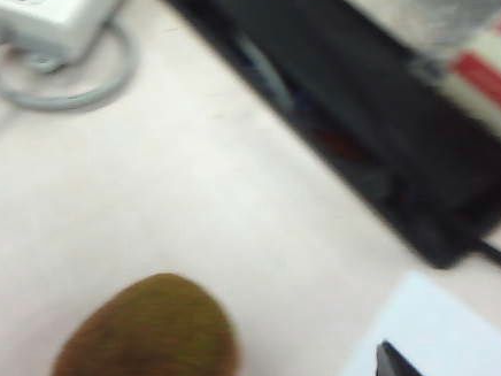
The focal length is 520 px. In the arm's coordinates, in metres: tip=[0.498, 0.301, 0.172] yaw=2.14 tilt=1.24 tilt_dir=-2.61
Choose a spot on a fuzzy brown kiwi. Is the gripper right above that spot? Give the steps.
Fuzzy brown kiwi: at (152, 359)
Going straight down, the gripper lands: below the image
Error right in the image ≈ -0.006 m
Error up in the image ≈ 0.023 m
Image right, in the arm's axes = (cos(yaw), sin(yaw)) = (cos(2.14), sin(2.14)) = (-0.539, 0.842)
Image up, in the arm's axes = (-sin(yaw), cos(yaw)) = (-0.842, -0.539)
Move = error right · image right + error up · image up = -0.006 · (-0.539, 0.842) + 0.023 · (-0.842, -0.539) = (-0.016, -0.017) m
Target = tip + move = (0.498, 0.301) + (-0.016, -0.017) = (0.482, 0.284) m
Distance to move = √((-0.016)² + (-0.017)²) = 0.023 m
Lined up (within 0.02 m)? 0.023 ≥ 0.02, so no
